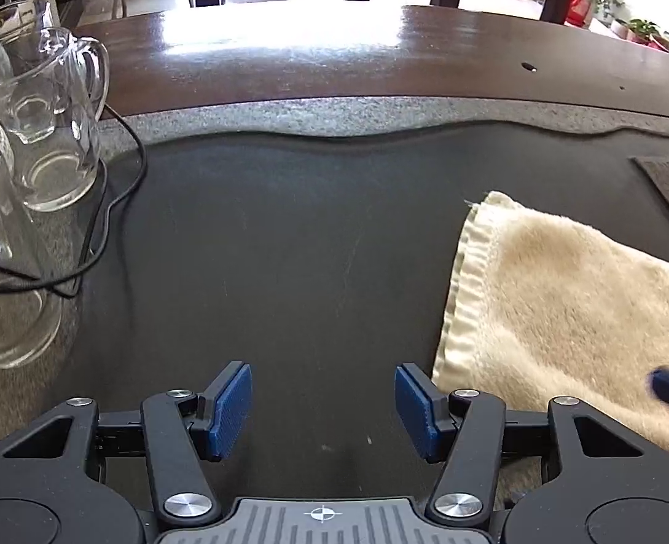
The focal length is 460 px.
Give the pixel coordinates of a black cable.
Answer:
(133, 187)

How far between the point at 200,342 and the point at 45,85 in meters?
0.18

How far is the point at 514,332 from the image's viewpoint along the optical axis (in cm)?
23.5

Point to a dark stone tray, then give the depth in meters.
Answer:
(295, 240), 0.264 meters

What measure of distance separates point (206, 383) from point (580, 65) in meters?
0.55

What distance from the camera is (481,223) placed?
0.919ft

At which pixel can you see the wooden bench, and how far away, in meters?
(325,50), 0.397 meters

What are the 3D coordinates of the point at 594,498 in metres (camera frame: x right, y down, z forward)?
(0.040, 0.035, 0.056)

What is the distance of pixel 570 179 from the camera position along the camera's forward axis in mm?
334

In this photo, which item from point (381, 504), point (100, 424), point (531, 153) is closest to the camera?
point (381, 504)

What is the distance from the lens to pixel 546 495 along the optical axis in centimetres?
6.0

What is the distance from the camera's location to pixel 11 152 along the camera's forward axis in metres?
0.24

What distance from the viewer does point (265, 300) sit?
0.24 meters

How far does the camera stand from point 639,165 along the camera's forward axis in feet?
1.21

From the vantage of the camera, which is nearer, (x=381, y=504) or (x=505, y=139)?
(x=381, y=504)

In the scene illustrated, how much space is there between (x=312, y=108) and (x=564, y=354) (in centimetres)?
25.0

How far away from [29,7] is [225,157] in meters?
0.19

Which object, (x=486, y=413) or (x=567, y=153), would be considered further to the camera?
(x=567, y=153)

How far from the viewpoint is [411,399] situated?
0.412ft

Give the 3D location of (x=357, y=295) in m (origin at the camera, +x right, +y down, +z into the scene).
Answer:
(0.012, 0.013, 0.247)
